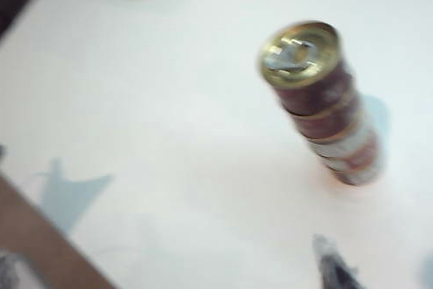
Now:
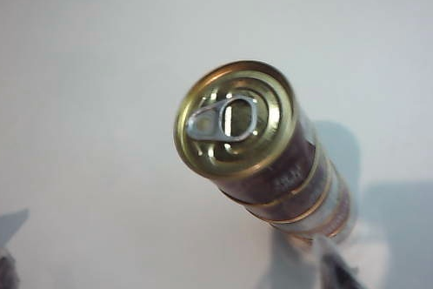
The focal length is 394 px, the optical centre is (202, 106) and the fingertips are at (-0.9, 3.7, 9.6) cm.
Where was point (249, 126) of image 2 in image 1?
[308, 57]
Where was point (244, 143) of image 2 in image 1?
[304, 69]
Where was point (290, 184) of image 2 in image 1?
[334, 97]
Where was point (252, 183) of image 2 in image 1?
[309, 93]
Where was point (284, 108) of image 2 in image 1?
[332, 48]
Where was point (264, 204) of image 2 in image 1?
[315, 117]
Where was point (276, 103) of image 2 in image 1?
[326, 46]
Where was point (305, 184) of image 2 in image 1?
[344, 103]
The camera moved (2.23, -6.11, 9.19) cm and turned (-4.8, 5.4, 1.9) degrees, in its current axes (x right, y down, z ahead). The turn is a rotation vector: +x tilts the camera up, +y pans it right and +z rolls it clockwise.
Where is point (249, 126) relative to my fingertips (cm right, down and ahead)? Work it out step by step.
In image 1: (308, 57)
Lens distortion: small
With the camera's turn undone = (308, 57) rotated by (4.8, -5.4, -1.9) degrees = (268, 22)
Shift in y = 22 - 126 = -104 px
Pixels from centre = 22 - 106 = -84 px
Depth = (focal length × move down - pixels from centre × move ahead) / shift = (394 × (-6.11) - (-84) × 9.19) / (-104) = (-2407.34 - (-771.96)) / (-104) = -1635.38 / (-104) = 15.7 cm
Right of the camera = (x - centre x) × depth / focal length = (249 - 202) × 15.7 / 394 = 1.9 cm
Down from the camera = (y - centre y) × depth / focal length = (126 - 106) × 15.7 / 394 = 0.8 cm
Offset = (right, down, depth) - fingertips = (1.9, 0.8, 15.7) - (-0.9, 3.7, 9.6) = (2.8, -2.9, 6.1) cm
Between the fingers? no
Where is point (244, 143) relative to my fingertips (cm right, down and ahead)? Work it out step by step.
In image 1: (304, 69)
Lens distortion: small
With the camera's turn undone = (304, 69) rotated by (4.8, -5.4, -1.9) degrees = (264, 34)
Shift in y = 34 - 143 = -109 px
Pixels from centre = 34 - 106 = -72 px
Depth = (focal length × move down - pixels from centre × move ahead) / shift = (394 × (-6.11) - (-72) × 9.19) / (-109) = (-2407.34 - (-661.68)) / (-109) = -1745.66 / (-109) = 16.0 cm
Right of the camera = (x - centre x) × depth / focal length = (244 - 202) × 16.0 / 394 = 1.7 cm
Down from the camera = (y - centre y) × depth / focal length = (143 - 106) × 16.0 / 394 = 1.5 cm
Offset = (right, down, depth) - fingertips = (1.7, 1.5, 16.0) - (-0.9, 3.7, 9.6) = (2.6, -2.2, 6.4) cm
Between the fingers? no
